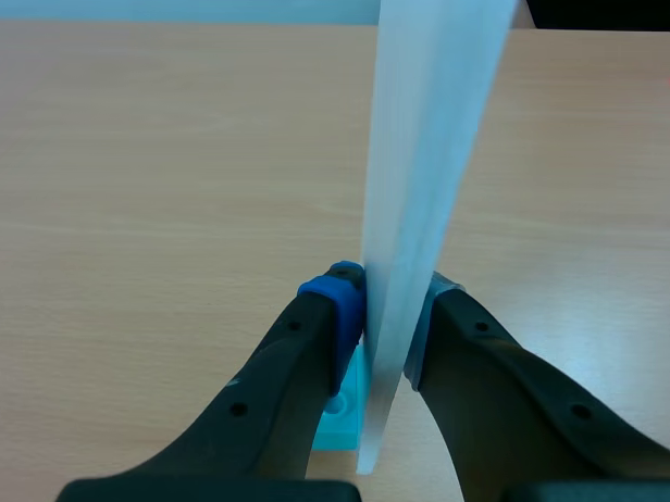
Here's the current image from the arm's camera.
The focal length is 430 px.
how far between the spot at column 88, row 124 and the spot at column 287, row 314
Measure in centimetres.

27.3 cm.

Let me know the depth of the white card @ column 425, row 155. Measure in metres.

0.066 m.

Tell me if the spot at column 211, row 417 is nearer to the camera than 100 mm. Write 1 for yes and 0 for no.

1

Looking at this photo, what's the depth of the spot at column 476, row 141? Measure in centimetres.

28.0 cm.

